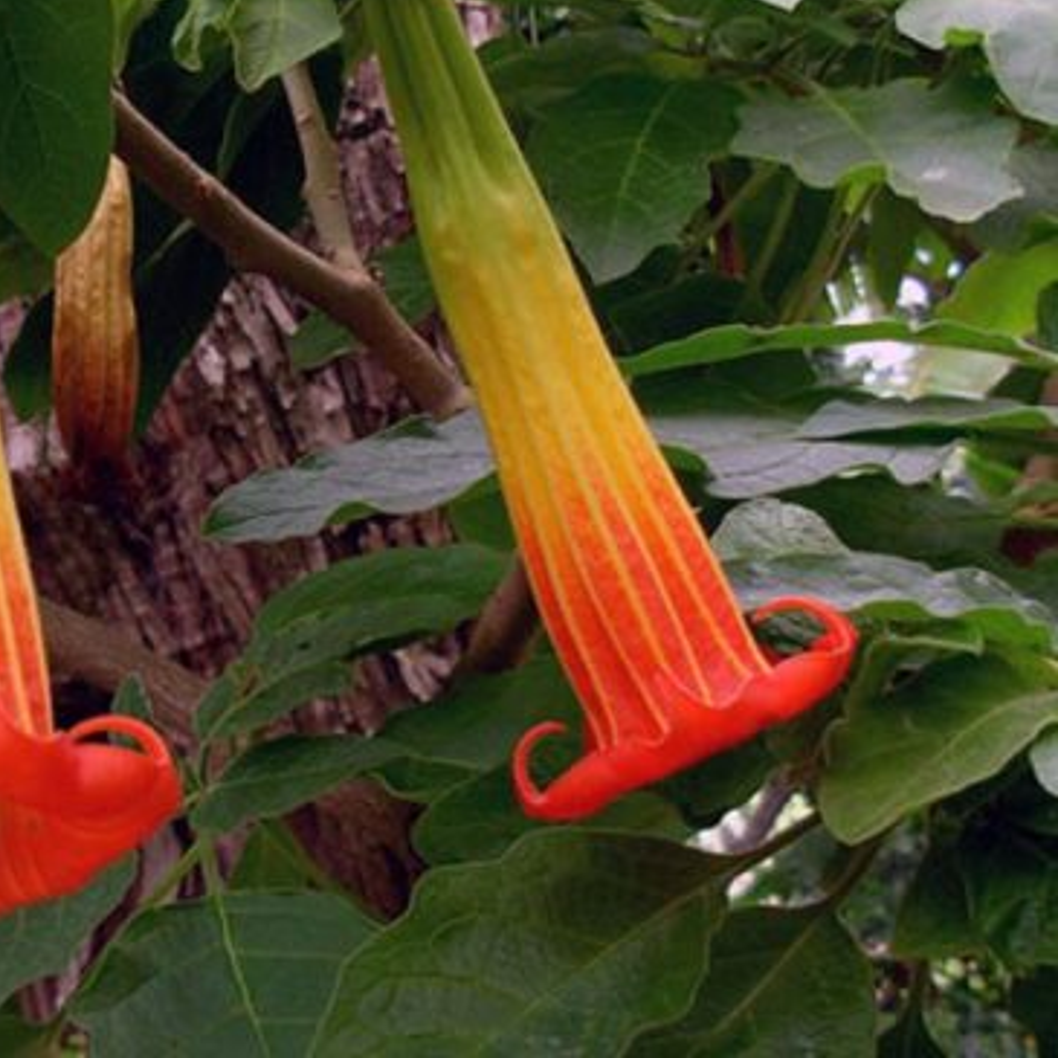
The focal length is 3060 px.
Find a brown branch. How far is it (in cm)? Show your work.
Pixel: (288, 262)
Endpoints: (117, 126), (468, 404)
Apparent size = √((468 - 117)² + (404 - 126)²) = 448 px
Actual size ≈ 10.7 cm
Distance = focal length · actual size / apparent size = 3060 · 10.7 / 448 = 73.1 cm
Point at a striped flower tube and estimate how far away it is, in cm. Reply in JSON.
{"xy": [572, 442], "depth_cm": 54.0}
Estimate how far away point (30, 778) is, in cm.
46.6
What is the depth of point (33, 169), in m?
0.605
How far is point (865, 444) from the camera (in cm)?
64.4
